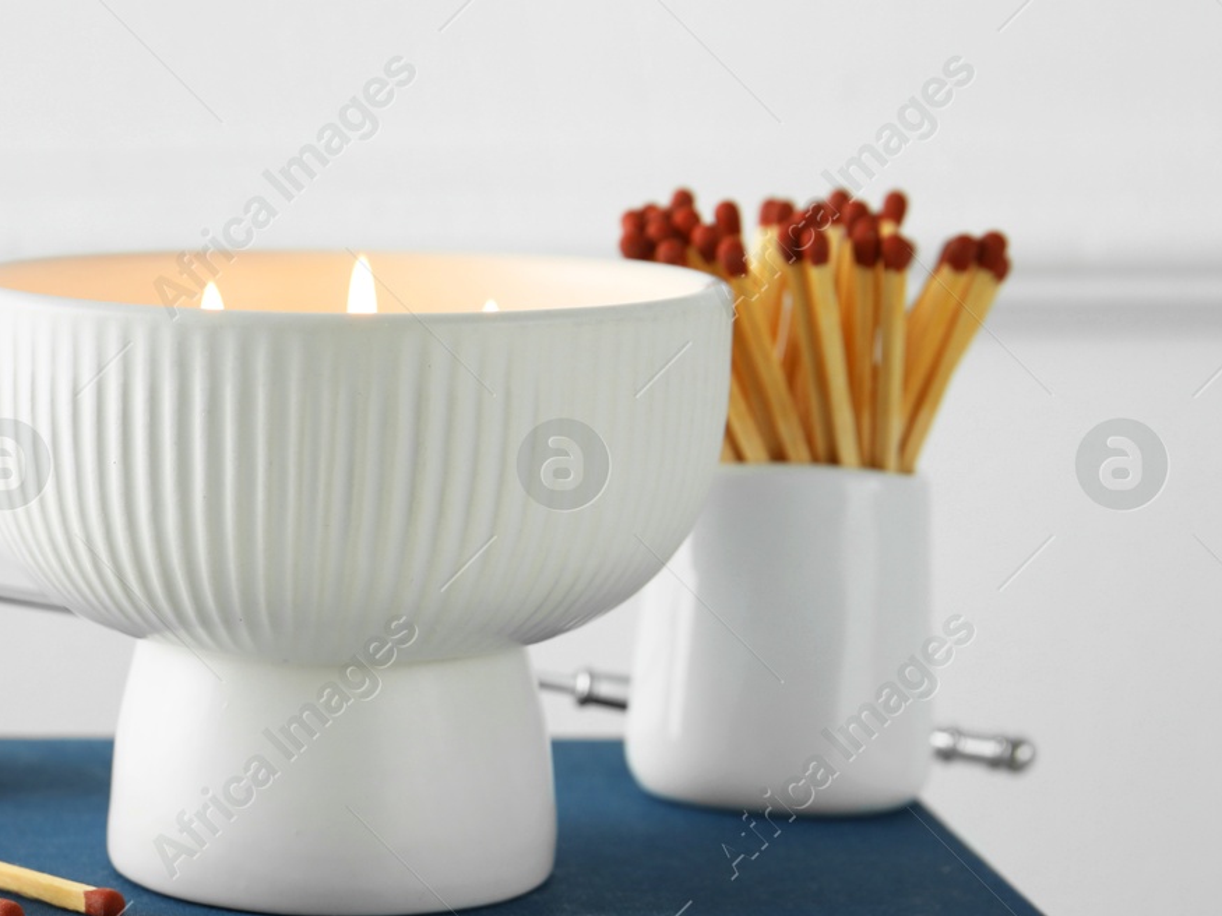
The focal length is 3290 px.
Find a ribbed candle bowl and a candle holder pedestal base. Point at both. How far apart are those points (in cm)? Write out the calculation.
Ribbed candle bowl: pixel (337, 535), depth ≈ 46.9 cm
Candle holder pedestal base: pixel (330, 782), depth ≈ 49.9 cm
Offset in the image plane ≈ 3.6 cm
Depth offset = 49.9 - 46.9 = 3.0 cm
Distance = sqrt(offset in the image plane^2 + depth offset^2) = sqrt(3.6^2 + 3.0^2) = 4.7 cm
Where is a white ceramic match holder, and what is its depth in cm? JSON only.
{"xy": [793, 644], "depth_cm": 56.9}
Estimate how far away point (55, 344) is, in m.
0.470
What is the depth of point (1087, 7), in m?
0.745
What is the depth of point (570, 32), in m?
0.739
